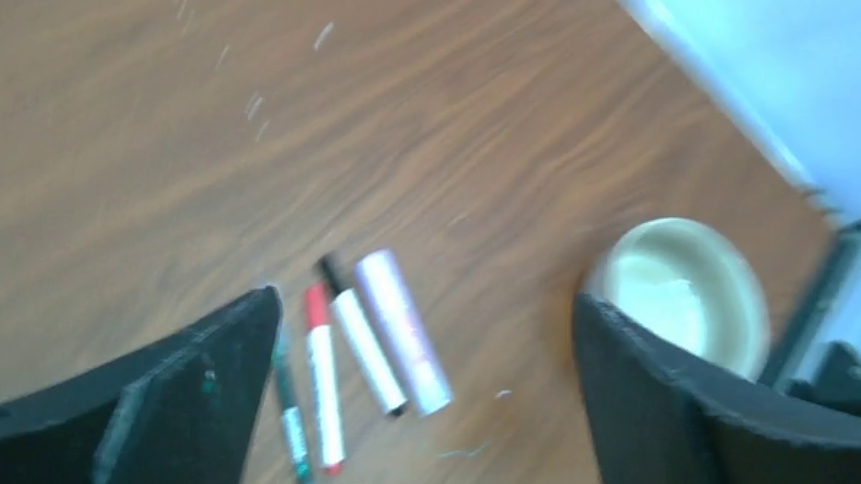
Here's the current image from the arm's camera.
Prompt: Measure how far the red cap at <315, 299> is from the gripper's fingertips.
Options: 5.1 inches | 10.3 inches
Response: 10.3 inches

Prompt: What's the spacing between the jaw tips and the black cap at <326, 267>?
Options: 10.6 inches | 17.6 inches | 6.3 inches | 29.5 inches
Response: 10.6 inches

